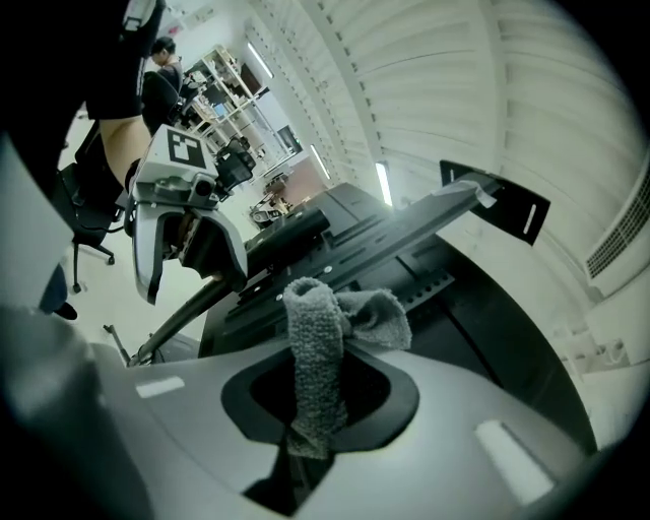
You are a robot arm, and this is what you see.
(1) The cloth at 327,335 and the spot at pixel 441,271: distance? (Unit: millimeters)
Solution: About 216 millimeters apart.
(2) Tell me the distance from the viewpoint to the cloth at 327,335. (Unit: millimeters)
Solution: About 75 millimeters from the camera.
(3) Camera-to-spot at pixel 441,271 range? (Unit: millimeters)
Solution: It's about 201 millimeters away.
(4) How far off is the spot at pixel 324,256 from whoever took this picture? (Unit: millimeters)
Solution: 251 millimeters, roughly.
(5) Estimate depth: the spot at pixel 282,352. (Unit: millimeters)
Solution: It's 73 millimeters away.
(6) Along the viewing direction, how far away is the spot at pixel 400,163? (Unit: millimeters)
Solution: About 1856 millimeters from the camera.
